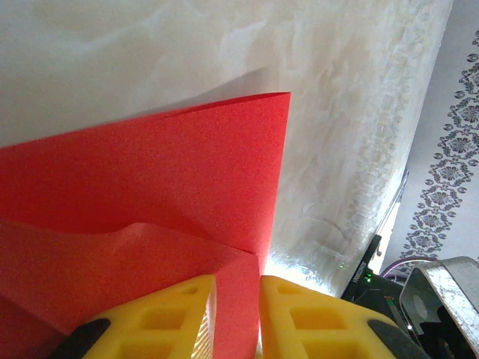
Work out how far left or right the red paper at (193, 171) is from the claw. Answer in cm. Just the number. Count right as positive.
-1.1

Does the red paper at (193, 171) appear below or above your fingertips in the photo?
above

